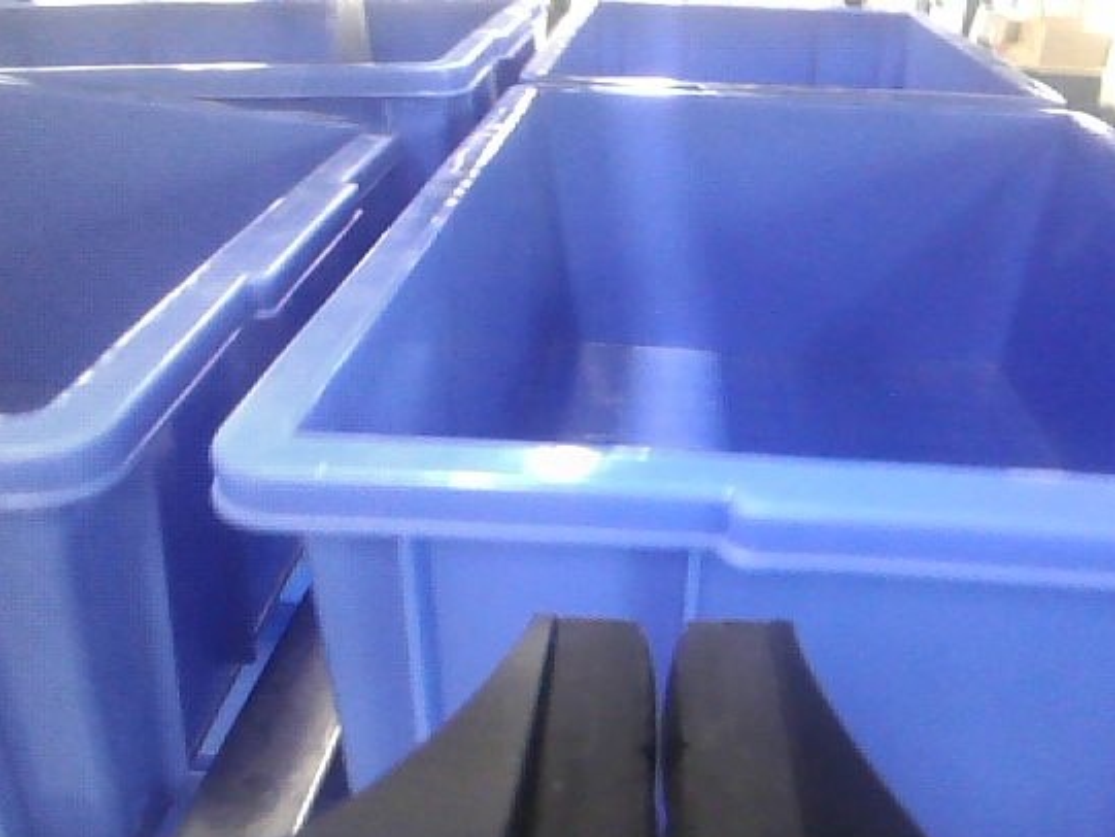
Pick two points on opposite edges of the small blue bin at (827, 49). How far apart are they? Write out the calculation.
Actual span ≈ 33.8 cm
Edge pixels: (550, 38), (995, 56)
Span in the image = √((995 − 550)² + (56 − 38)²) = 445 px
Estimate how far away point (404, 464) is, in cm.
22.6
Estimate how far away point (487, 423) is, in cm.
46.2
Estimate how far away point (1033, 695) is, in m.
0.249
